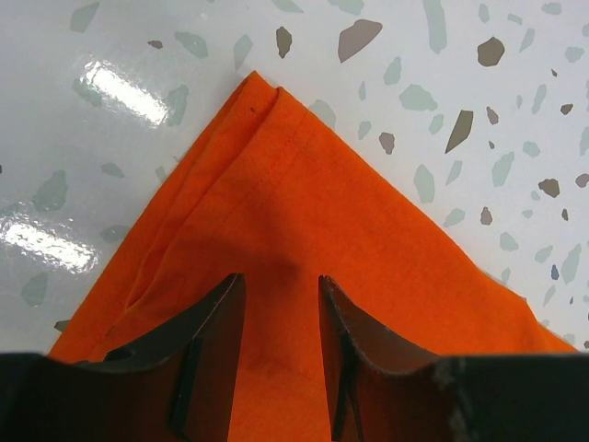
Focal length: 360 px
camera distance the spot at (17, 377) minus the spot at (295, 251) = -5.3 in
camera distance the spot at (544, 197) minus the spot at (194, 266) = 2.6 in
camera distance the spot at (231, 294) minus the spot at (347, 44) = -1.8 in
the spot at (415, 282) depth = 7.4 in
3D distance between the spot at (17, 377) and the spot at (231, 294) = 3.4 in
